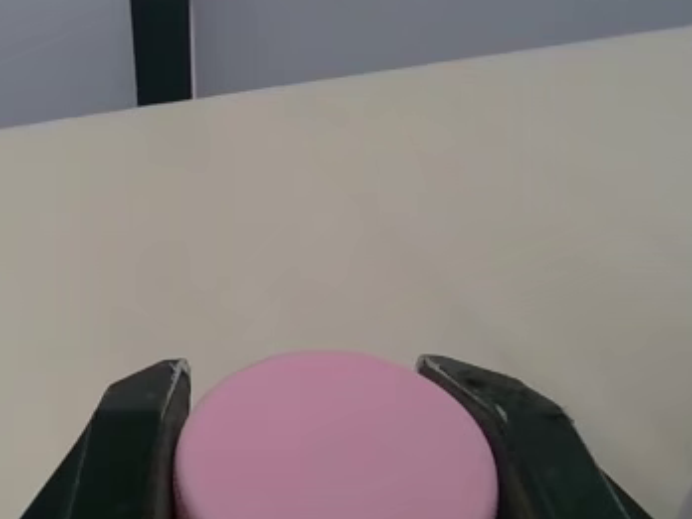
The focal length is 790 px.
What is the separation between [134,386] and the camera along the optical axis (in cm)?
8.2

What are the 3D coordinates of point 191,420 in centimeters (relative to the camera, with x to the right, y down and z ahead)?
(-1.5, 1.6, 7.6)

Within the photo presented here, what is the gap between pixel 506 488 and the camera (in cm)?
7.3

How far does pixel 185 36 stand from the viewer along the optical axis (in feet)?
1.993

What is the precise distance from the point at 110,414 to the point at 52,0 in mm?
557

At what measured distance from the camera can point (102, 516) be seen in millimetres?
62

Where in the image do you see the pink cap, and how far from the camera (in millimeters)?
(333, 500), 69 millimeters

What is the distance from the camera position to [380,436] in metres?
0.076

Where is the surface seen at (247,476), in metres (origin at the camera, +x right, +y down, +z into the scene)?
(-0.009, 0.020, 0.071)

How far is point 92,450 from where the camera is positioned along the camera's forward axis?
2.72 inches

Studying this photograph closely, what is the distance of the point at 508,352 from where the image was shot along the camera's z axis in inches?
12.65

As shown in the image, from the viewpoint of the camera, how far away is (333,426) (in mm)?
77
